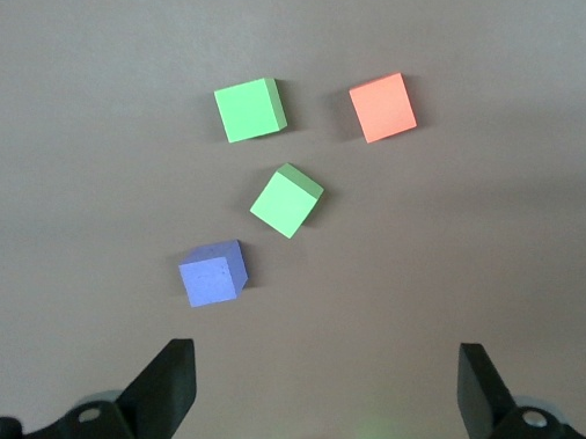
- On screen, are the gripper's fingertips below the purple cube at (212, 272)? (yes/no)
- yes
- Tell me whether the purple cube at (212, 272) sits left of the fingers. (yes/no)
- yes
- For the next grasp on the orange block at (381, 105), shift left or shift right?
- right
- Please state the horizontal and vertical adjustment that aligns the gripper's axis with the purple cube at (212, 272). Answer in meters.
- 0.170 meters left and 0.069 meters down
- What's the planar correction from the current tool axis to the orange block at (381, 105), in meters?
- 0.039 meters right and 0.133 meters up
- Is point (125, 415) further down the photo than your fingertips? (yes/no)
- yes
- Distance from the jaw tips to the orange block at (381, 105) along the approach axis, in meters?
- 0.356 meters
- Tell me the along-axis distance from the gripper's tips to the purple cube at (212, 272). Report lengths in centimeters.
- 39.4 centimeters
